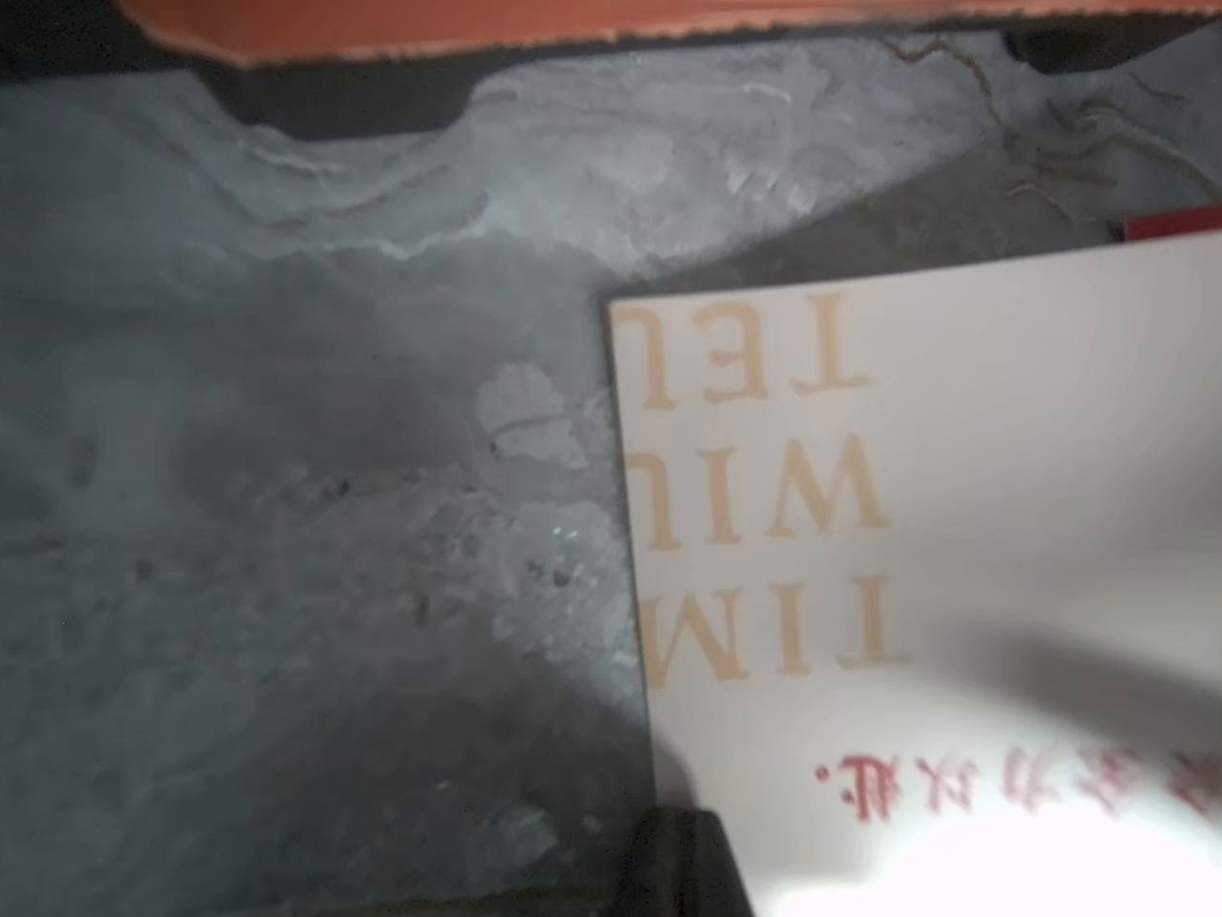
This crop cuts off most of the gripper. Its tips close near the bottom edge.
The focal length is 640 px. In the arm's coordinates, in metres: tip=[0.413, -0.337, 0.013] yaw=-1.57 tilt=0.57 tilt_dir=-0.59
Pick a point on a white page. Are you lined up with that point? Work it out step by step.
White page: pixel (990, 724)
Spot straight below the gripper: (683, 843)
Error right in the image ≈ 0.042 m
Error up in the image ≈ 0.018 m
Image right, in the arm's axes = (cos(yaw), sin(yaw)) = (cos(-1.57), sin(-1.57)) = (0.001, -1.000)
Image up, in the arm's axes = (-sin(yaw), cos(yaw)) = (1.000, 0.001)
Move = error right × image right + error up × image up = 0.042 × (0.001, -1.000) + 0.018 × (1.000, 0.001) = (0.018, -0.042) m
Target = tip + move = (0.413, -0.337) + (0.018, -0.042) = (0.431, -0.379) m
Distance to move = √(0.018² + (-0.042)²) = 0.046 m
Lined up (within 0.02 m)? 0.046 ≥ 0.02, so no
